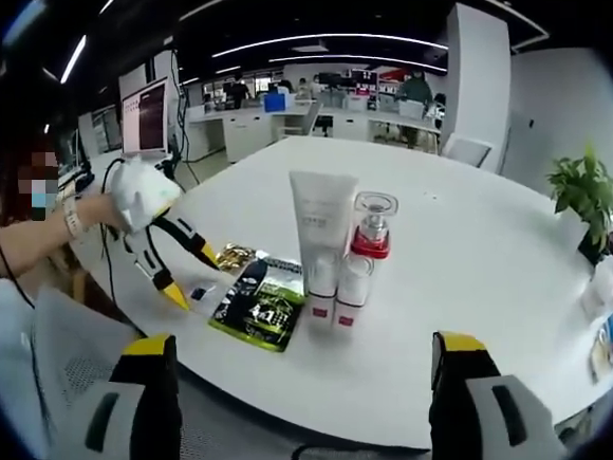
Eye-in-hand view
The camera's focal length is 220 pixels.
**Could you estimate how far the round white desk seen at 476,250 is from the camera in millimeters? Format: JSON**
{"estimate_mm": 370}

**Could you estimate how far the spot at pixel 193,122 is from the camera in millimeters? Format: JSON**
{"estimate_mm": 2888}

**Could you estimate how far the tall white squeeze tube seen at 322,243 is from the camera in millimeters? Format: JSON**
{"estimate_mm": 215}

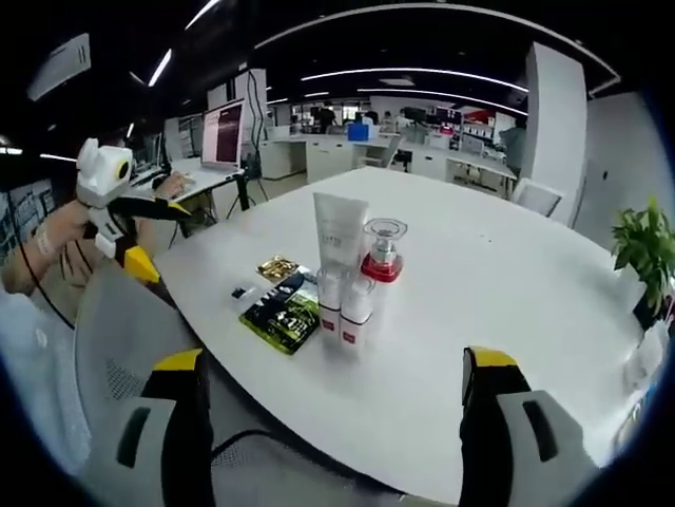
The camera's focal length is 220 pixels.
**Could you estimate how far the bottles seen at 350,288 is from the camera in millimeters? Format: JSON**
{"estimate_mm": 205}

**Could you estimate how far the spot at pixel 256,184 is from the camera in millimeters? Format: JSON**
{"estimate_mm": 3474}

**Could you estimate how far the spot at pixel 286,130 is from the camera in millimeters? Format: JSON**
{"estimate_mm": 3396}

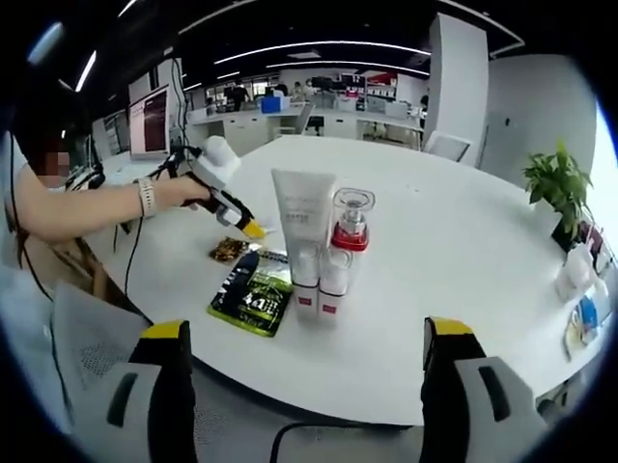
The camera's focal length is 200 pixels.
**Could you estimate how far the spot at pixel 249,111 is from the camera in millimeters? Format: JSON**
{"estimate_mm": 2909}

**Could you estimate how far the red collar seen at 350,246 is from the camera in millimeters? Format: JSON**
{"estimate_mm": 195}

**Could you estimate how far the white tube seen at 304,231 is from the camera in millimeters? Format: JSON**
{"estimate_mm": 207}

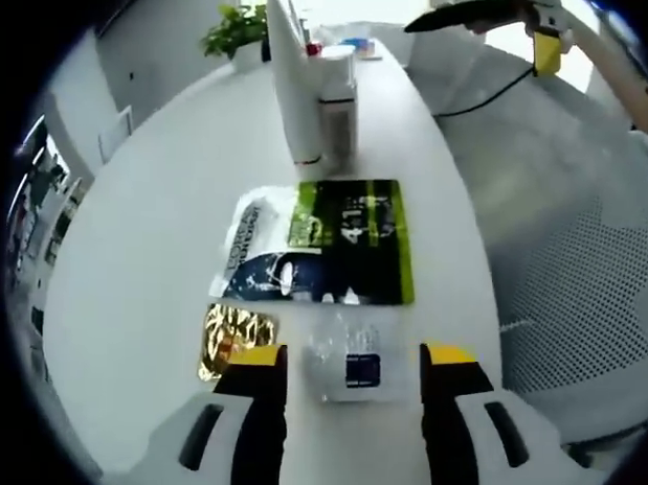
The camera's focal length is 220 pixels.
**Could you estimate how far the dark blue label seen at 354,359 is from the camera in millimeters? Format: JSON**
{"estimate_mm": 128}

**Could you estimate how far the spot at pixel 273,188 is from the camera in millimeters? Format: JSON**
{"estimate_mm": 218}

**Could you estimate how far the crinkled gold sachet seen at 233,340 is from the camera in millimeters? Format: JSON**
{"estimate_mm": 144}

